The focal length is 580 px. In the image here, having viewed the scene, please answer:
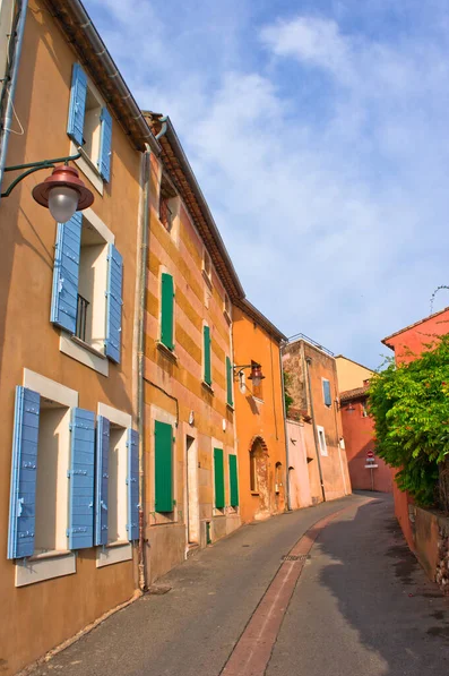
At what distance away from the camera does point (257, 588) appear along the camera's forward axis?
8364 mm

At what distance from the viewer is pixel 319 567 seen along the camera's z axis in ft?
32.2

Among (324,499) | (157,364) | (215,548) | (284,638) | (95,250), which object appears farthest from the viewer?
(324,499)

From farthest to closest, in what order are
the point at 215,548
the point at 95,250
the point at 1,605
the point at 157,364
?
1. the point at 215,548
2. the point at 157,364
3. the point at 95,250
4. the point at 1,605

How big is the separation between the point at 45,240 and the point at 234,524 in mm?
10742

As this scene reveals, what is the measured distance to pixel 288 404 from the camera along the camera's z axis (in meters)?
24.7

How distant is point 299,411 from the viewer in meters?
24.4

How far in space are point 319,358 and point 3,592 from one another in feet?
81.5

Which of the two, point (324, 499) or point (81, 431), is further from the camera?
point (324, 499)

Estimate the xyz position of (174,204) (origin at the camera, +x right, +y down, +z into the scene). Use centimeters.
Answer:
(-104, -280, 1209)

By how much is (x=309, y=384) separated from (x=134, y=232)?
18700 millimetres

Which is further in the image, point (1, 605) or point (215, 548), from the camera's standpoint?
point (215, 548)

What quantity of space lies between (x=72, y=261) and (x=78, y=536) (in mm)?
3108

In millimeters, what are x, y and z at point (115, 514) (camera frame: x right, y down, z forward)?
(-1472, 2393, 7818)

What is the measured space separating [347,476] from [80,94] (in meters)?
25.6

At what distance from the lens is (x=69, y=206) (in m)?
4.56

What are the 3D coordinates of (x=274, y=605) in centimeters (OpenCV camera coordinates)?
(63, 338, 731)

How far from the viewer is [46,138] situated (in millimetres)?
6580

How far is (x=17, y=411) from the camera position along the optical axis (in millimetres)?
5331

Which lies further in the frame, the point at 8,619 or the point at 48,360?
the point at 48,360

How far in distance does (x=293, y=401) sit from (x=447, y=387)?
65.0 feet

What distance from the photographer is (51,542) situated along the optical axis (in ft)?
20.0

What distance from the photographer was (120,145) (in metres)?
9.03
